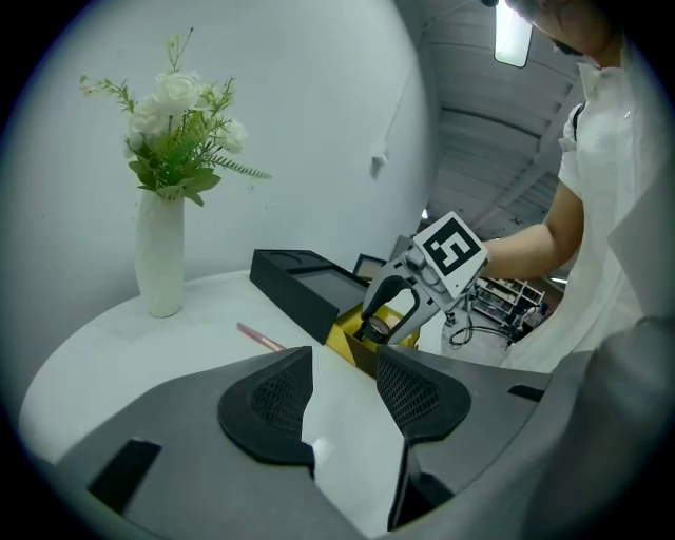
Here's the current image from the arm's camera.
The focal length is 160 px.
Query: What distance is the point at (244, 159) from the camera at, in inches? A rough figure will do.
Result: 11 in
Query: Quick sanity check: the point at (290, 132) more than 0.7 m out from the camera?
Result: nope
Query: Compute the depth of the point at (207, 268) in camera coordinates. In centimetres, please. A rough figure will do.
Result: 32 cm
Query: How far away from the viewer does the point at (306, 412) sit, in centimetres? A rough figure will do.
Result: 15 cm
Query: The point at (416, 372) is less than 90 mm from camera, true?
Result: yep
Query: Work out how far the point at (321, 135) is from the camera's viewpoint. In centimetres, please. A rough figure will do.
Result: 41 cm
